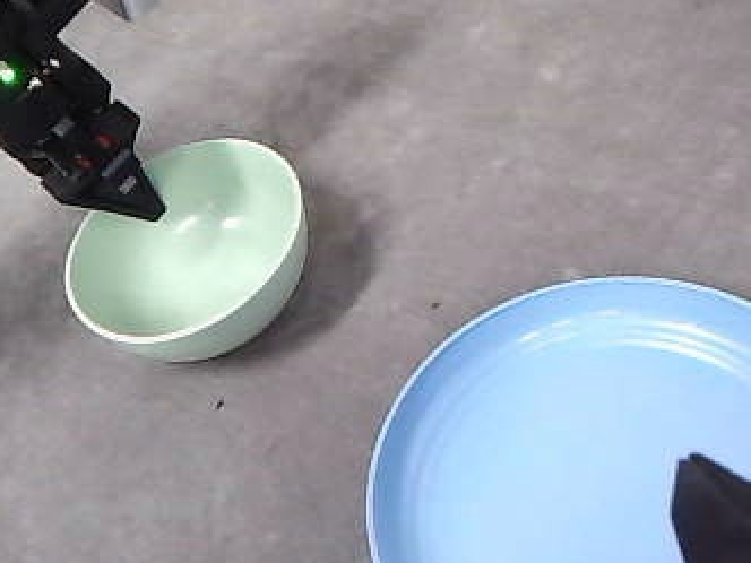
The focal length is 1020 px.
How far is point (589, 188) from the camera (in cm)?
52.5
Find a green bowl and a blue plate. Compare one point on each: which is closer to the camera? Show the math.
Green bowl: at (182, 288), depth ≈ 57.5 cm
Blue plate: at (534, 442), depth ≈ 44.4 cm
Depths: 44.4 < 57.5
Closer to the camera: blue plate
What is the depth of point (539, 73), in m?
0.591
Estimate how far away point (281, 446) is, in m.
0.492
